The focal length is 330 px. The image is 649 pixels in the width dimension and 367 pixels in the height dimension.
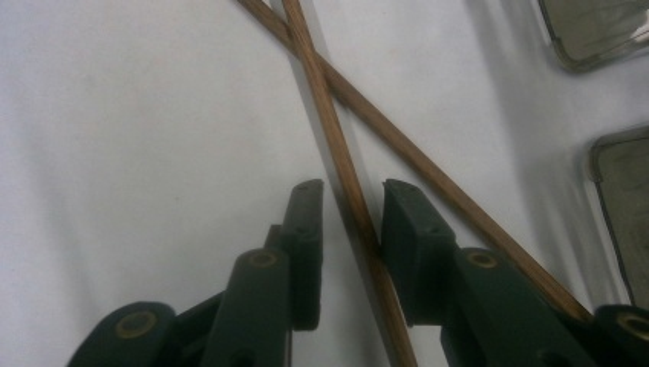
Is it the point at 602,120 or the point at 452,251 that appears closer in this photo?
the point at 452,251

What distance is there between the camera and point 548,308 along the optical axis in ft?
0.18

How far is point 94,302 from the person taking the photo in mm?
108

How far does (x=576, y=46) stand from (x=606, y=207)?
5.6cm

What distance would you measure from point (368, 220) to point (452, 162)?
1.43 inches

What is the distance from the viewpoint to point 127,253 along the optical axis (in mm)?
109

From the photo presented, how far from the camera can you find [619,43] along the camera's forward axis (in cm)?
10.0

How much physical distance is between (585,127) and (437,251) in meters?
0.09

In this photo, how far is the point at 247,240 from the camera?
0.365 ft

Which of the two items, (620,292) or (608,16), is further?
(620,292)

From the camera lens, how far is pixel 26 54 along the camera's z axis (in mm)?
109

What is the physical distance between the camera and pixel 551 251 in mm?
117

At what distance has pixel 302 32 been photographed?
113 mm

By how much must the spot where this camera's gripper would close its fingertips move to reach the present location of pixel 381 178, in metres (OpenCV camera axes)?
(0.011, -0.008, 0.002)

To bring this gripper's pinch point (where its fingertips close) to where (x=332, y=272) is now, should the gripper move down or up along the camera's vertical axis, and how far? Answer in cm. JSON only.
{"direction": "down", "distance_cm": 2.4}

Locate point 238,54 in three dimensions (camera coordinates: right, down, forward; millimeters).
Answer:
(-29, -44, 113)

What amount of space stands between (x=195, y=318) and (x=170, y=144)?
0.220 feet

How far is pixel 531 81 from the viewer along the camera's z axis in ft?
0.39

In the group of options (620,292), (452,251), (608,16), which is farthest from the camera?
(620,292)

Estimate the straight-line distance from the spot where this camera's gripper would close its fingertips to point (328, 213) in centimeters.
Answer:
0.8

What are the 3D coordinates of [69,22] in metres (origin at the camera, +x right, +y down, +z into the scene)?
(-0.085, -0.054, 0.111)

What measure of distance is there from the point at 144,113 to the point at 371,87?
7.7cm

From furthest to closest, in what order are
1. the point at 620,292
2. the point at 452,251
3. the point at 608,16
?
the point at 620,292
the point at 608,16
the point at 452,251

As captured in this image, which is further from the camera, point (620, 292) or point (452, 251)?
point (620, 292)

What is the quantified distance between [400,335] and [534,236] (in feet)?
0.19

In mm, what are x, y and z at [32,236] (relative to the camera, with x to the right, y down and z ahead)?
(-95, 17, 108)

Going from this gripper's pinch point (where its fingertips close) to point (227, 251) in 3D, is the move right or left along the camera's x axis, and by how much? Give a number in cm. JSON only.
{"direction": "left", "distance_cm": 4.1}
